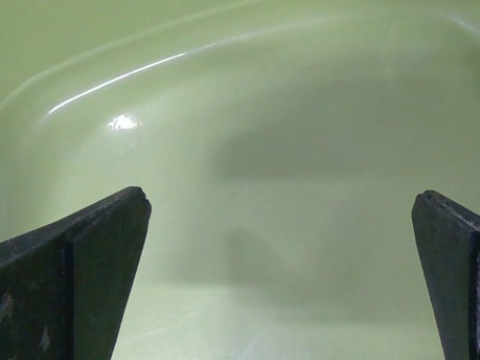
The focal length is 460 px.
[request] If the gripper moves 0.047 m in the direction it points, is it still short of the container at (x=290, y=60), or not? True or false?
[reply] True.
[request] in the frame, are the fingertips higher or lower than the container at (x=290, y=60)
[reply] Lower.
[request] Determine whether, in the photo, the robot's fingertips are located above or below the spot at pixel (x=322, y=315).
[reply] Above.
